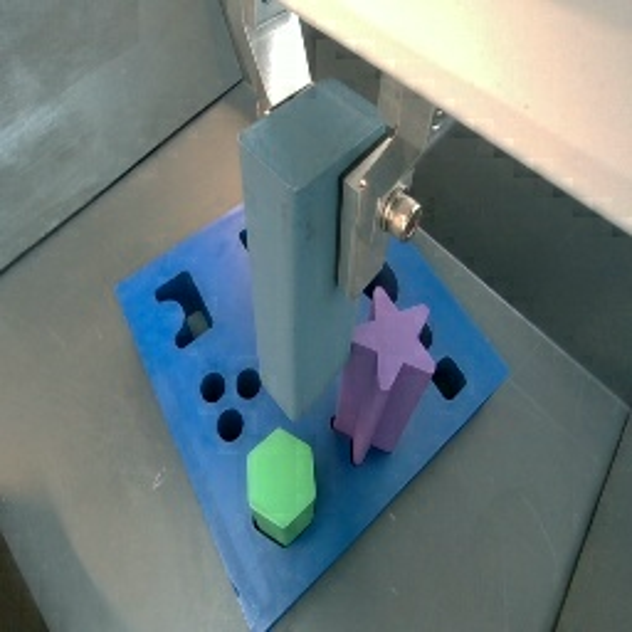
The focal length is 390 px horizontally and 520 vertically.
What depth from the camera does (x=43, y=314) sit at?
36.6cm

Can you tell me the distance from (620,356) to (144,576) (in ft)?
1.336

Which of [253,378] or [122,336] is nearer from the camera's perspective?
[253,378]

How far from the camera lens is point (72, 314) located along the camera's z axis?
1.202 ft

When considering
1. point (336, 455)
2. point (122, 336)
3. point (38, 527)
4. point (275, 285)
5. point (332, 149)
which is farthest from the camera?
point (122, 336)

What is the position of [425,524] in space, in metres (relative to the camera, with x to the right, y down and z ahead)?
(0.091, 0.122, 0.299)

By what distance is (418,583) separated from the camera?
282 millimetres

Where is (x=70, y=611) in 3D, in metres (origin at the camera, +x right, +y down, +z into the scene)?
(-0.171, 0.159, 0.273)

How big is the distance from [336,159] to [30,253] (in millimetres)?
409

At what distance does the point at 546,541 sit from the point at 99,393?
14.90 inches

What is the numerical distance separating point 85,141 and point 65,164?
2.7 centimetres

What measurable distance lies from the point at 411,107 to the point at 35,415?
0.361 metres

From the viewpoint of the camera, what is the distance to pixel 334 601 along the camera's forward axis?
10.93 inches

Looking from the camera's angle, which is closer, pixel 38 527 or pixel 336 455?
pixel 336 455

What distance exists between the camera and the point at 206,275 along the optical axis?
0.325 m

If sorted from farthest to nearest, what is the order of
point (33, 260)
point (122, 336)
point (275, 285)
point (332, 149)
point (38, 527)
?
point (33, 260) > point (122, 336) > point (38, 527) > point (275, 285) > point (332, 149)

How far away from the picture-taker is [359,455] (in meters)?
0.256

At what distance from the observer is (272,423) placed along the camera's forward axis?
277 millimetres

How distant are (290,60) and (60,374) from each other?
32.3 centimetres

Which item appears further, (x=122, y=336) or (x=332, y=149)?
(x=122, y=336)

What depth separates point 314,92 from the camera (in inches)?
4.95

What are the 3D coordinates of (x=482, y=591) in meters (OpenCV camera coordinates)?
(0.128, 0.152, 0.281)

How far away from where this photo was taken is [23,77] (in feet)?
1.252
